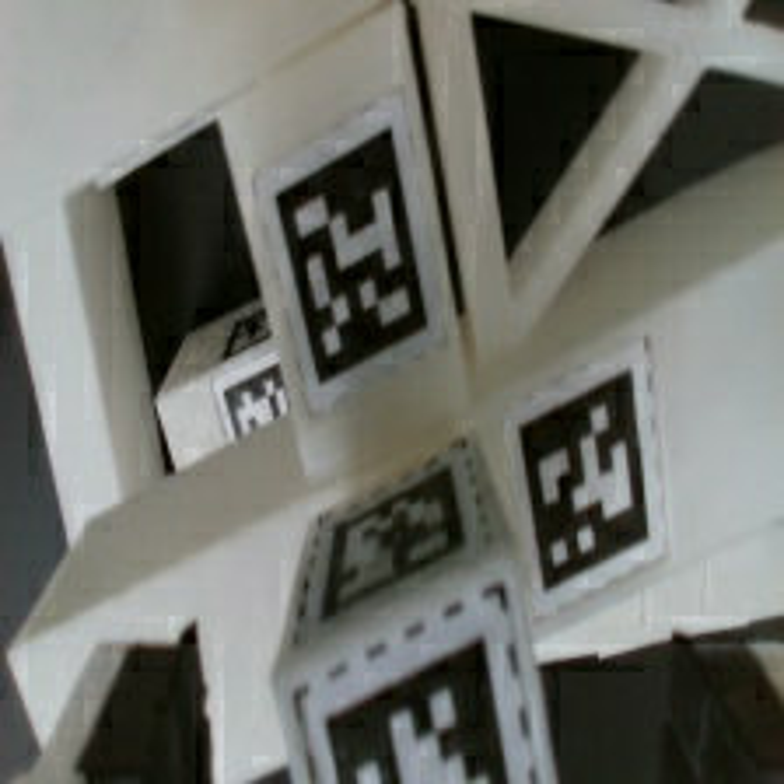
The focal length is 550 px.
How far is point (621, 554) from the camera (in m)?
0.107
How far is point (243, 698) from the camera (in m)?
0.111
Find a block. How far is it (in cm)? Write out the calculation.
Location: (407, 656)
Opposite edges: (280, 653), (524, 608)
Span in pixels = √((524 − 280)² + (653 − 608)²) = 248 px
True span ≈ 3.1 cm
Distance = focal length × true span ÷ span in pixels = 550 × 3.1 ÷ 248 = 6.9 cm
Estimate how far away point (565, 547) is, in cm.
10.7
